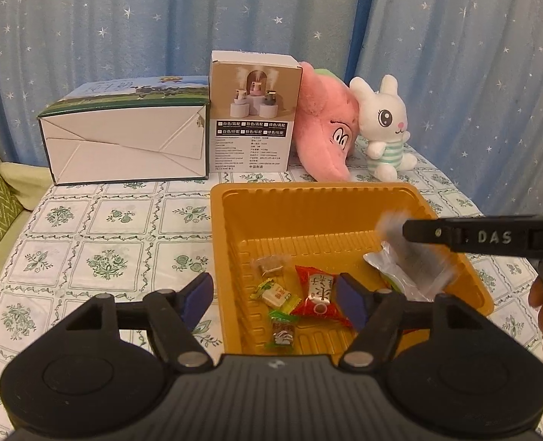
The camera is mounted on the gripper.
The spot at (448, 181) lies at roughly 54 cm from the camera.
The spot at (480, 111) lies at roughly 64 cm from the camera.
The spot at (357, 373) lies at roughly 6 cm from the camera.
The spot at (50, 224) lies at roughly 31 cm from the camera.
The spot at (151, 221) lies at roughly 34 cm from the camera.
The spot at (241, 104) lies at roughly 39 cm from the camera.
